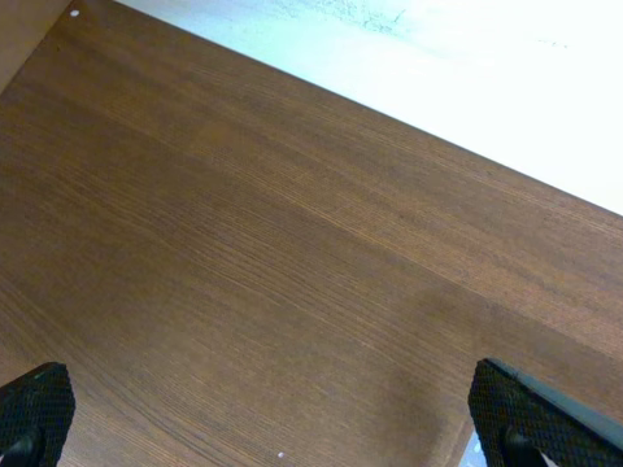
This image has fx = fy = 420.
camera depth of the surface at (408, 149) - 19.6 inches.
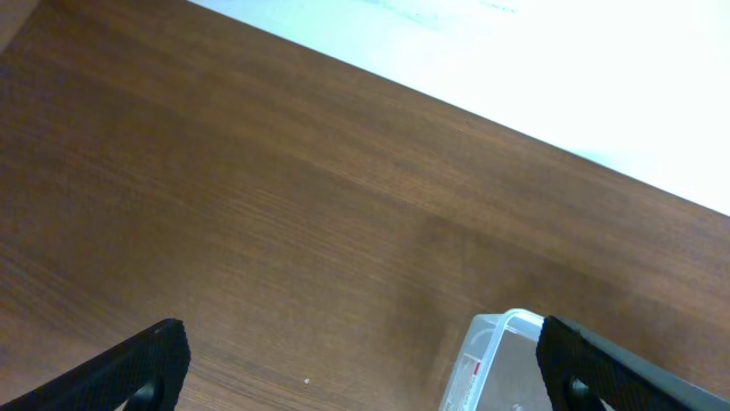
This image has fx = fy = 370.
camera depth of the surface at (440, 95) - 19.5 inches.
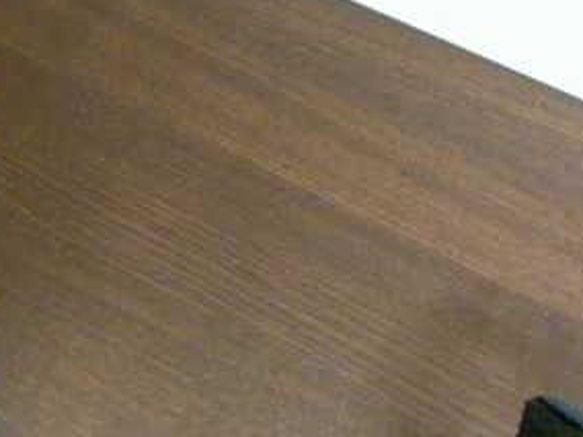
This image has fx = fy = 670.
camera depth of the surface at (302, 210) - 18.2 inches.
